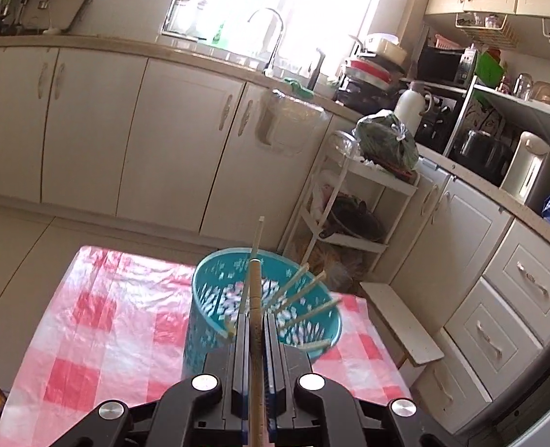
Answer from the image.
The distance between the camera and point <133, 99> comes out to 95cm.
In this image, the depth of point <369, 272> is roughly 129cm.
From where the picture was taken, point <389, 62> is about 137cm away.
The depth at point <177, 113> is 102cm.
